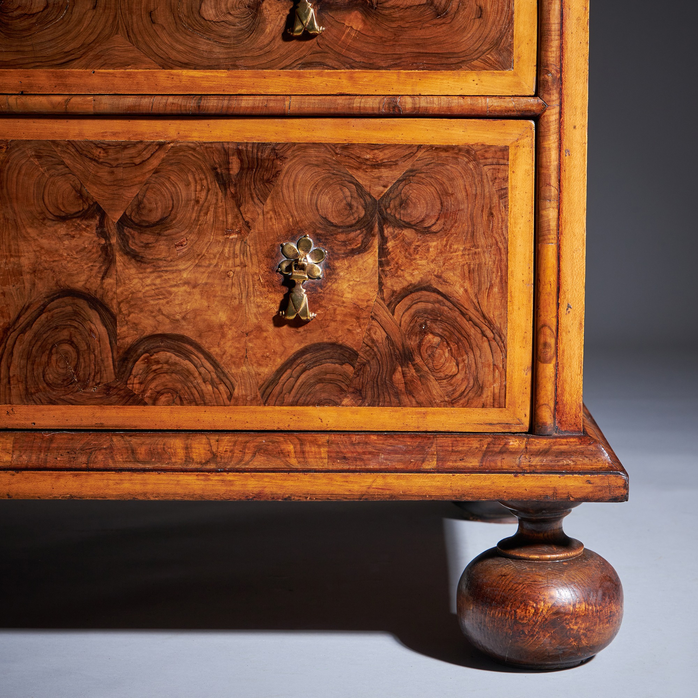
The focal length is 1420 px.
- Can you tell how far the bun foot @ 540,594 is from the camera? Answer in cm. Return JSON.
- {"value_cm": 103.6}
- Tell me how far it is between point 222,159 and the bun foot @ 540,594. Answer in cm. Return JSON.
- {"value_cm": 39.3}
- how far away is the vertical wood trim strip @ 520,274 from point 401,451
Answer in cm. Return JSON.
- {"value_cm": 15.6}
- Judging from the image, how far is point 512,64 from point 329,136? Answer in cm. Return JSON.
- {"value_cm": 14.2}
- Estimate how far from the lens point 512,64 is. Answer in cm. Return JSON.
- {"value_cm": 102.0}
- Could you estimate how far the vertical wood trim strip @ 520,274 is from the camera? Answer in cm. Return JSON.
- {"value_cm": 103.5}
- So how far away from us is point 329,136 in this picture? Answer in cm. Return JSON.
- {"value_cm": 102.9}
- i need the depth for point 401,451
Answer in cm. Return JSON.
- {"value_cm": 103.9}
